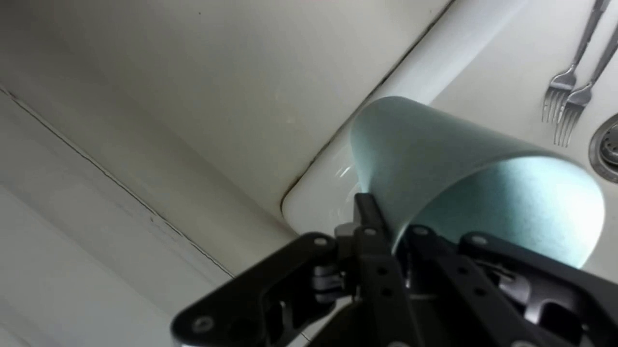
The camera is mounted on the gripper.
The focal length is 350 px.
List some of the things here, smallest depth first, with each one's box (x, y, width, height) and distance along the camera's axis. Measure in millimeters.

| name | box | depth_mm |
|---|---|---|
| silver metal fork | [542, 0, 69, 123] | 447 |
| white sink | [283, 0, 335, 281] | 457 |
| silver metal fork | [554, 25, 64, 122] | 459 |

